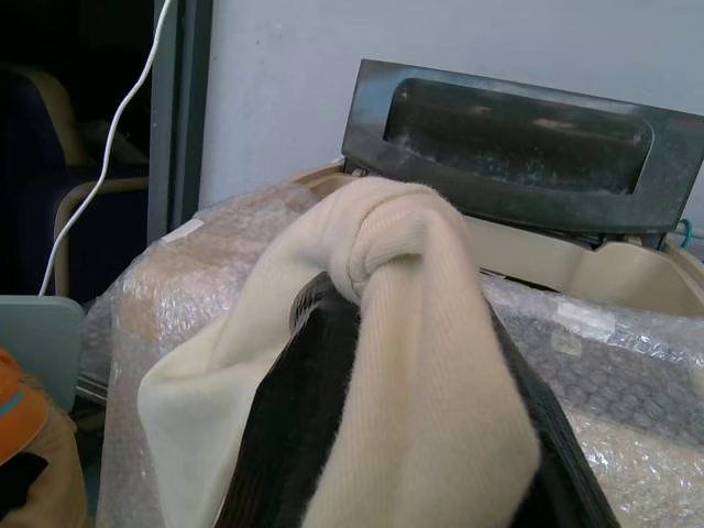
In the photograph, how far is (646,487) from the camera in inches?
9.70

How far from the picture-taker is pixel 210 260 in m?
0.347

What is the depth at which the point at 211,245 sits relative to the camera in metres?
0.361

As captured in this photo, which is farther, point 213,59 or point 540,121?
point 213,59

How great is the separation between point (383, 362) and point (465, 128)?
22.82 inches

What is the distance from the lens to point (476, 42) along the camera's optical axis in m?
0.729

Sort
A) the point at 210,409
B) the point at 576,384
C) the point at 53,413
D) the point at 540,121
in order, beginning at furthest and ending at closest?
the point at 540,121 > the point at 53,413 > the point at 576,384 > the point at 210,409

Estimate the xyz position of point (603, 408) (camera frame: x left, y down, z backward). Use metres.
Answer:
(-0.150, 0.088, -0.265)

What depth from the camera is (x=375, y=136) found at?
0.632 metres

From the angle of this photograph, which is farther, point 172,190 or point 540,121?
point 172,190

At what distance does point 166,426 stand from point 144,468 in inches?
10.87

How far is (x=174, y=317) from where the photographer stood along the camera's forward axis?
327mm

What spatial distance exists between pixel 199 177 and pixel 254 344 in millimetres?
909

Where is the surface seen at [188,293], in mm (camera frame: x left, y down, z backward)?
(120, 24, -326)

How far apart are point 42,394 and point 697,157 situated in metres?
0.750

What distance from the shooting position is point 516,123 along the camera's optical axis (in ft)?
1.832

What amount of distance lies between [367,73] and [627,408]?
0.525 m

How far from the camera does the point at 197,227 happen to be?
1.260 ft

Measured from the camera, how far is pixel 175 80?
86.6cm

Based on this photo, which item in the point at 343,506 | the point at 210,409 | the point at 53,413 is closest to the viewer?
the point at 343,506

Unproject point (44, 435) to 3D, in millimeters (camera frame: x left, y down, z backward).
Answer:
(285, 161, -414)

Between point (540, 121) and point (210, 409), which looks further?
point (540, 121)
